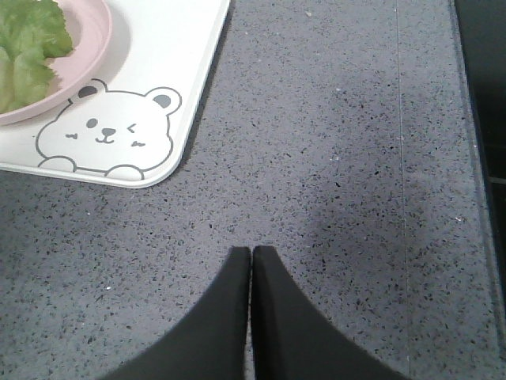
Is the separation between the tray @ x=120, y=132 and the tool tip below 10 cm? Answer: No
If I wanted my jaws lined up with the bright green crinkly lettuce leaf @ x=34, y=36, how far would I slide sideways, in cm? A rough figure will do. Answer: Left by 20 cm
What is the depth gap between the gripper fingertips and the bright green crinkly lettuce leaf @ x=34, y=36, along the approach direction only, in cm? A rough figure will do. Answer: ~29 cm
